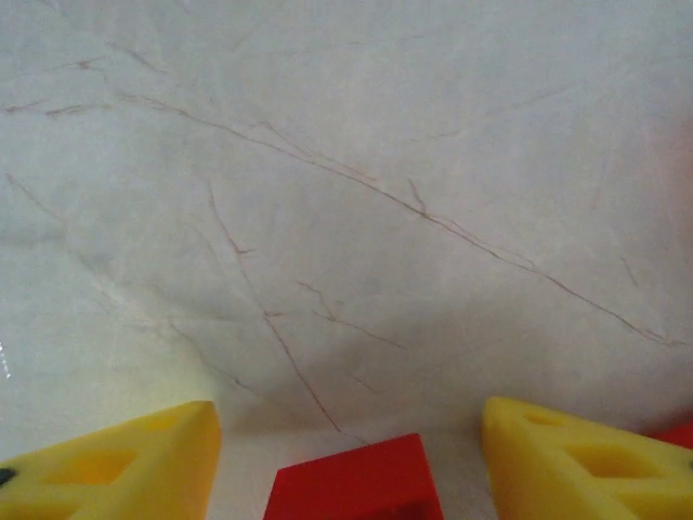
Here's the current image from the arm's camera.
Is the point at x=352, y=282 less than 20 cm out from the lens? True or false?
True.
How far away does the point at x=574, y=27 sit from the point where this was shot?
Approx. 8.2 cm.
How far away does the red lego at x=353, y=481 sit from the point where this was shot?
Approx. 8.1 cm.
camera to the point at x=257, y=22 distance pls
Approx. 8.4 cm.
